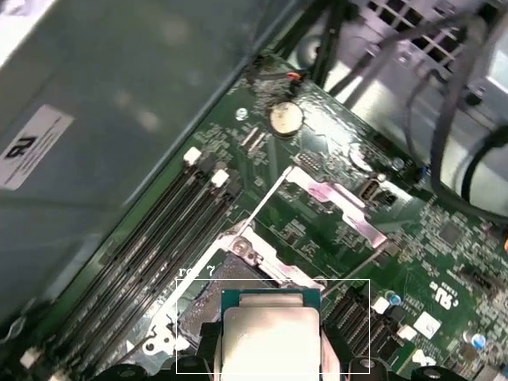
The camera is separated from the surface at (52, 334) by 20 centimetres.
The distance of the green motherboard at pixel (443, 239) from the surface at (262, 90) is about 14 centimetres.
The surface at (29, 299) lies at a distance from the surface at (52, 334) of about 4 centimetres.
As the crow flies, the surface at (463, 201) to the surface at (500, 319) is 8 centimetres.
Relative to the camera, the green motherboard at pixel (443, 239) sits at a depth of 21 centimetres.
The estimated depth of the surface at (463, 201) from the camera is 20 centimetres.
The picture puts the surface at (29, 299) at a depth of 18 centimetres.
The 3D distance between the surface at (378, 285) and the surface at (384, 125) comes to 10 centimetres.
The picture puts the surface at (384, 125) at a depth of 23 centimetres.
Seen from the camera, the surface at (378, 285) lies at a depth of 21 centimetres.
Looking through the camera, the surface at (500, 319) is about 20 centimetres away.
